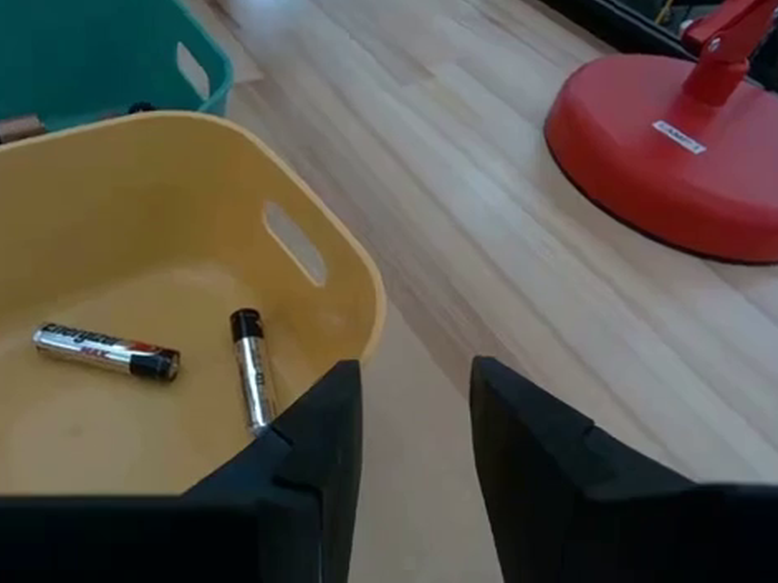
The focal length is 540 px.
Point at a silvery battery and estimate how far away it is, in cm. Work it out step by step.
Position in the image: (134, 358)
Edge pixels: (33, 336), (177, 368)
Span in the image = sqrt((177 - 33)^2 + (368 - 336)^2) = 148 px
True span ≈ 4.5 cm
Depth = focal length * true span / span in the image = 540 * 4.5 / 148 = 16.4 cm
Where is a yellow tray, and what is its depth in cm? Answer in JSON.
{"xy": [101, 227], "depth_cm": 16.8}
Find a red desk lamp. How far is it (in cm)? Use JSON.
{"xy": [686, 149], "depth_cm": 25.1}
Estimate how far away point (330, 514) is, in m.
0.07
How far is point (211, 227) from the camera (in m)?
0.18
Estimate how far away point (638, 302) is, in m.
0.22
